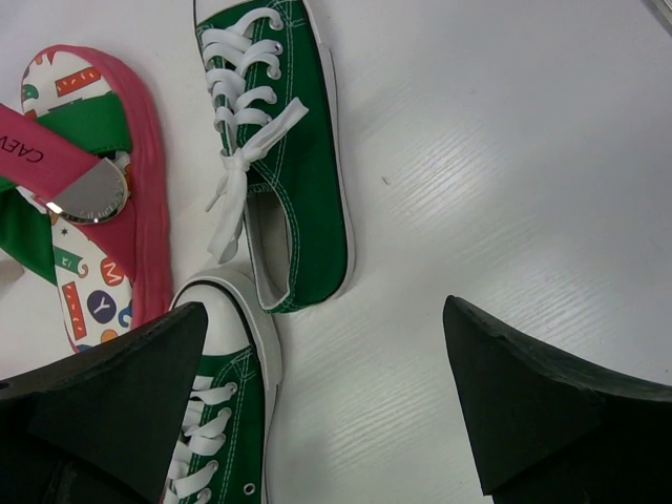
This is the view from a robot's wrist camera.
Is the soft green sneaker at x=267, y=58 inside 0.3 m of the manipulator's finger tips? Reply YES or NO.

YES

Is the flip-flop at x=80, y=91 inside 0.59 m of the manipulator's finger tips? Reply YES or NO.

YES

